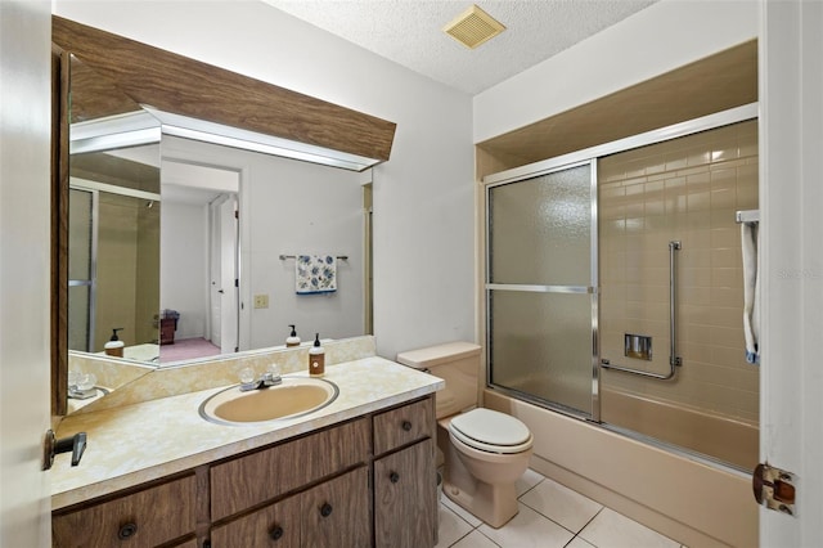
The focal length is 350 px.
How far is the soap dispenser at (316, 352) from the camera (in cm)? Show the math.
Edges: (316, 332), (316, 377)
True size: about 21.2 cm
Apparent size = 377 - 332 = 45 px
Depth = focal length * true size / apparent size = 350 * 21.2 / 45 = 164.9 cm
